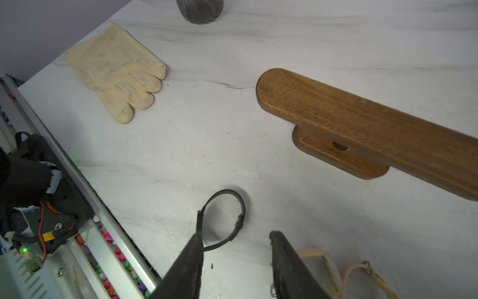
Q: To measure how far the cream glove is from the gripper, holding the tape's zero end at the cream glove, which way would the tape run as seen from the camera, right or left?
A: right
Q: If a banner gradually covered the image from the bottom up, which of the watch or the cream glove would be hidden first?
A: the watch
Q: Would shifting the watch to the left, in the camera's view, reduce its clearance from the cream glove?
A: yes
